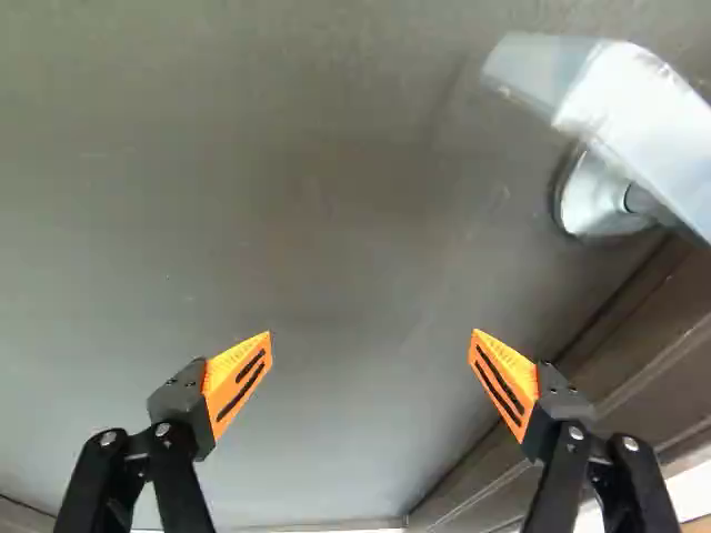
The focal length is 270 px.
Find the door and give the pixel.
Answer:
(299, 222)

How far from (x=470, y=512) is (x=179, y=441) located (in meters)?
0.488

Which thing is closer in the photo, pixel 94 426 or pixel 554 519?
pixel 554 519

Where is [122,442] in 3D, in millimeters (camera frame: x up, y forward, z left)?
(-66, 104, 96)

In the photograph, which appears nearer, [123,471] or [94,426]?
[123,471]

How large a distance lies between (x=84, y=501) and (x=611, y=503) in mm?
182

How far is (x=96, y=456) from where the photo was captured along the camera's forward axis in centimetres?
9.3

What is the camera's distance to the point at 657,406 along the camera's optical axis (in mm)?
176

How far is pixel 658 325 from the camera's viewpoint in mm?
176

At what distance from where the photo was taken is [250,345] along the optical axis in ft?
0.524

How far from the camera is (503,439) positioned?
12.85 inches

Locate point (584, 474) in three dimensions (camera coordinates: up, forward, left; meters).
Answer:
(-0.068, 0.089, -0.077)

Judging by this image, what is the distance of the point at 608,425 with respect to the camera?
8.23 inches

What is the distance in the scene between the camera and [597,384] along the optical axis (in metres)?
0.217

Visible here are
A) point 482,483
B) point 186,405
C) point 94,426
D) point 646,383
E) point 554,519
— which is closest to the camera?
point 554,519

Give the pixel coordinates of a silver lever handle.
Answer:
(651, 106)

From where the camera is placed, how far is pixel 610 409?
20.7 centimetres

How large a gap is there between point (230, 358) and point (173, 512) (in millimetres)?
73

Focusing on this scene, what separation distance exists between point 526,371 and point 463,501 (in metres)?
0.429
